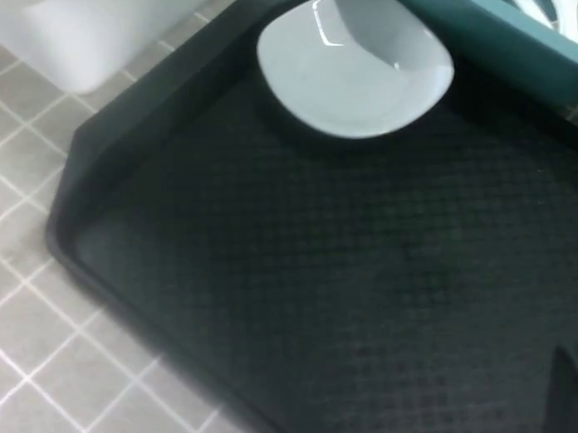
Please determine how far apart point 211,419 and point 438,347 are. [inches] About 5.5 in, straight-line.
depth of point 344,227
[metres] Somewhere near 0.493 m.
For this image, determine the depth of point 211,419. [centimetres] Maybe 43.5 cm.
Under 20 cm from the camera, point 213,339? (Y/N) N
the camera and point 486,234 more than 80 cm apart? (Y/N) N
